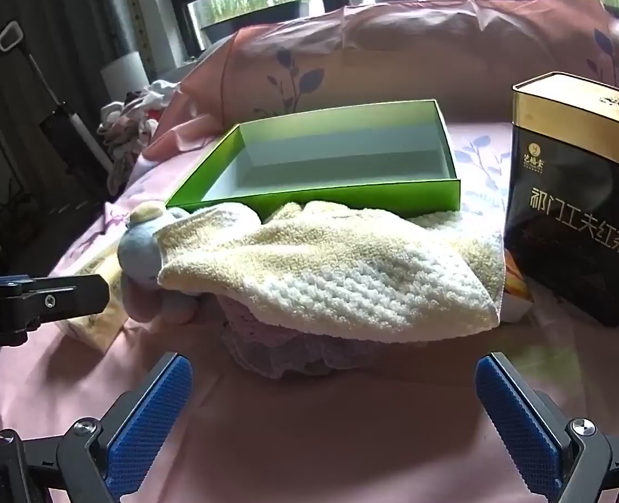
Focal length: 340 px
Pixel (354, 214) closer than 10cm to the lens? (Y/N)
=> N
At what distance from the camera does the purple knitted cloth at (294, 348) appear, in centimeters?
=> About 17.9cm
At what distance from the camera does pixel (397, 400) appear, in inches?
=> About 7.3in
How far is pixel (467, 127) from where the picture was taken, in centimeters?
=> About 44.6cm
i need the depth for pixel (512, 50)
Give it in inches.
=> About 16.4in
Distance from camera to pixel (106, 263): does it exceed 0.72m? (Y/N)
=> N
